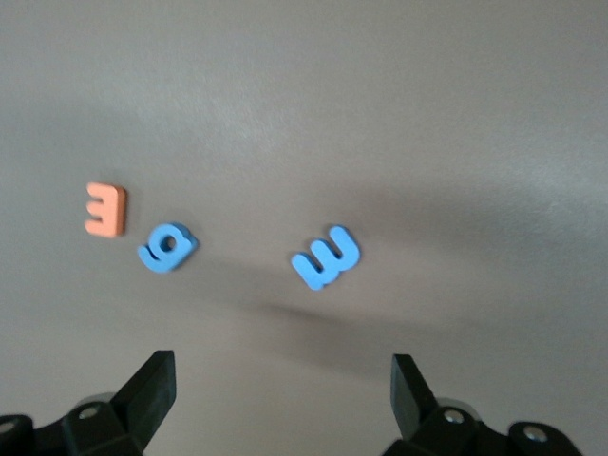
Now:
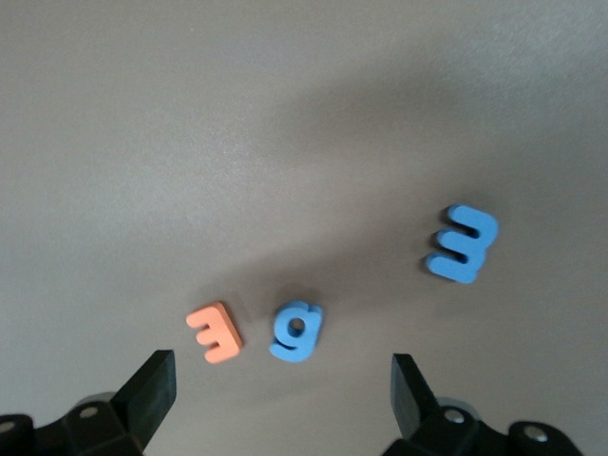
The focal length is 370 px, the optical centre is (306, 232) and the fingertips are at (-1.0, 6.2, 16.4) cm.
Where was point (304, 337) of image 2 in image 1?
[170, 255]
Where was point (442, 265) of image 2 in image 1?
[301, 263]
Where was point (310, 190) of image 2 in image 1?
[240, 145]
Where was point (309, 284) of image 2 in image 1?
[197, 218]
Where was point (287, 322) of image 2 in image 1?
[163, 235]
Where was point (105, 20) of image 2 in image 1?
out of view
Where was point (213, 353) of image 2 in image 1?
[93, 225]
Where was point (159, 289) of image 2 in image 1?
[82, 148]
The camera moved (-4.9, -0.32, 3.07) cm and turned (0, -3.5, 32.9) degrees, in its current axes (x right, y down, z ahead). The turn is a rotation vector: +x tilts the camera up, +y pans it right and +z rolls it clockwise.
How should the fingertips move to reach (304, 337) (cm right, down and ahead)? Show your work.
Same point in image 1: (170, 255)
Lens distortion: small
With the camera's turn undone = (170, 255) rotated by (0, 3.5, -32.9) degrees = (227, 317)
Disparity in x = 227 - 304 = -77 px
Pixels from centre = 227 - 306 = -79 px
Depth = (focal length * move right - pixels from centre * move ahead) / disparity = (370 * (-4.9) - (-79) * 3.07) / (-77) = (-1813 - (-242.53)) / (-77) = -1570.47 / (-77) = 20.4 cm
Right of the camera = (x - centre x) * depth / focal length = (304 - 306) * 20.4 / 370 = -0.1 cm
Down from the camera = (y - centre y) * depth / focal length = (337 - 232) * 20.4 / 370 = 5.8 cm
From the fingertips = (right, down, depth) - fingertips = (-0.1, 5.8, 20.4) - (-1.0, 6.2, 16.4) = (0.9, -0.4, 4.0) cm
Is that point where the fingertips would close? no
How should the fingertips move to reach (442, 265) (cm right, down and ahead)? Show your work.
Same point in image 1: (301, 263)
Lens distortion: small
With the camera's turn undone = (301, 263) rotated by (0, 3.5, -32.9) degrees = (340, 254)
Disparity in x = 340 - 442 = -102 px
Pixels from centre = 340 - 306 = 34 px
Depth = (focal length * move right - pixels from centre * move ahead) / disparity = (370 * (-4.9) - 34 * 3.07) / (-102) = (-1813 - 104.38) / (-102) = -1917.38 / (-102) = 18.8 cm
Right of the camera = (x - centre x) * depth / focal length = (442 - 306) * 18.8 / 370 = 6.9 cm
Down from the camera = (y - centre y) * depth / focal length = (265 - 232) * 18.8 / 370 = 1.7 cm
From the fingertips = (right, down, depth) - fingertips = (6.9, 1.7, 18.8) - (-1.0, 6.2, 16.4) = (7.9, -4.5, 2.4) cm
Is that point where the fingertips would close? no
